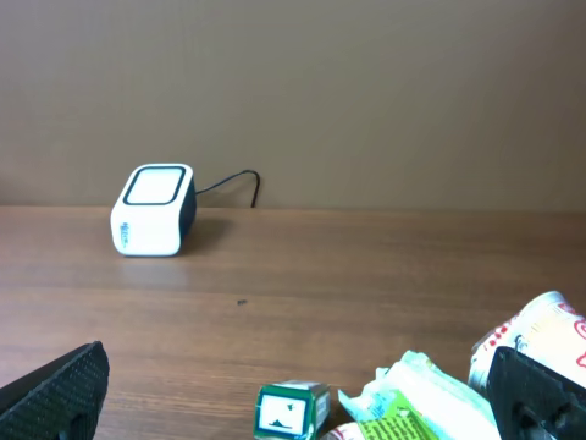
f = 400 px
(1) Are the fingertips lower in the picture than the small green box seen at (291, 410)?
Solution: No.
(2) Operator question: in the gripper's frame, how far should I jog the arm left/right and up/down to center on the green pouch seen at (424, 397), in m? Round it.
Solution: Right by 0.08 metres / down by 0.14 metres.
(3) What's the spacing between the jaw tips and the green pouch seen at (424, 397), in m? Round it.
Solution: Around 0.20 metres.
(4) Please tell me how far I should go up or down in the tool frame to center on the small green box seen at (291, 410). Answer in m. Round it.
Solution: Down by 0.11 metres.
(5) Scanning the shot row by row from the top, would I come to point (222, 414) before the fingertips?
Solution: No.
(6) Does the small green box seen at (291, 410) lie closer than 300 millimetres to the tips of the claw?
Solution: Yes.
